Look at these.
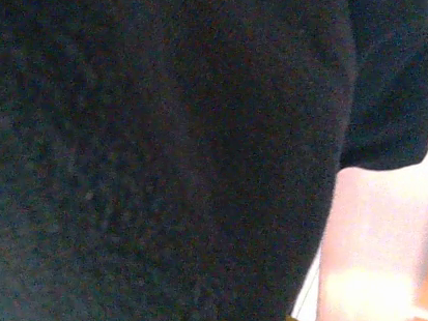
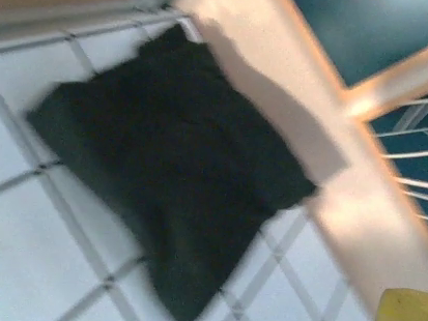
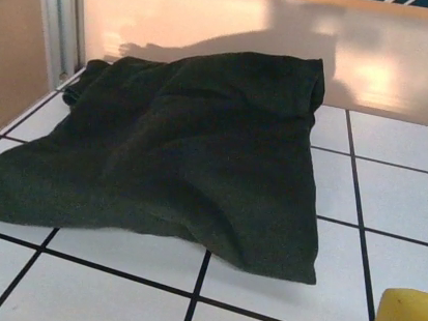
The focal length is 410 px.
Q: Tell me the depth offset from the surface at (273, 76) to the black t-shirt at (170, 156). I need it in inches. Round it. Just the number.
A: -4
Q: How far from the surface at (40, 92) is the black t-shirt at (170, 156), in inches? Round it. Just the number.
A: 12
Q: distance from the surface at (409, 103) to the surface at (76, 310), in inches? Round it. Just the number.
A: 16
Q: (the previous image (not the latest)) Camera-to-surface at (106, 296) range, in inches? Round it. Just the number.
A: 12
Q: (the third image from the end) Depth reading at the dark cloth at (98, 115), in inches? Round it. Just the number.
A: 2
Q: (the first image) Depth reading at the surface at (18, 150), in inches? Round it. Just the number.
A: 2
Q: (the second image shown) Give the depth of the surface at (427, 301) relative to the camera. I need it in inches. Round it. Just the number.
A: 3
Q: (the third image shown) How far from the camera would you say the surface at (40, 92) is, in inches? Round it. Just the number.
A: 19
